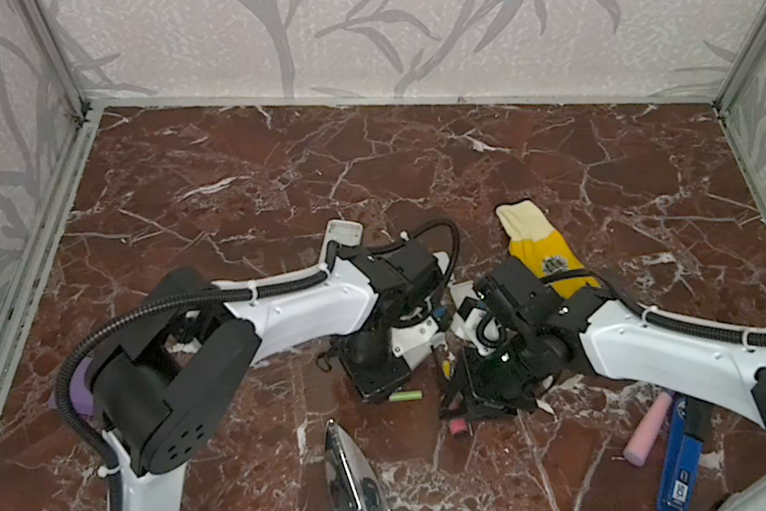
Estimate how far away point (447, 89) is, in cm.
127.9
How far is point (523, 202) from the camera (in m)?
1.087
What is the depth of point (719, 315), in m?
0.985
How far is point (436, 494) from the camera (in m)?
0.826
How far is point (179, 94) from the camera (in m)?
1.285
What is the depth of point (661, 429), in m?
0.870
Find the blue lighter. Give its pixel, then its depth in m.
(681, 459), 0.808 m
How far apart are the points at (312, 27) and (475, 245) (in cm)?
46.3
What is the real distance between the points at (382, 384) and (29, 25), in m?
0.806
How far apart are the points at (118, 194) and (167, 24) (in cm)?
30.0
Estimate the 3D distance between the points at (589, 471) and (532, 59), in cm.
68.8
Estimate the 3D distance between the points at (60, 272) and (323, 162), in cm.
44.3
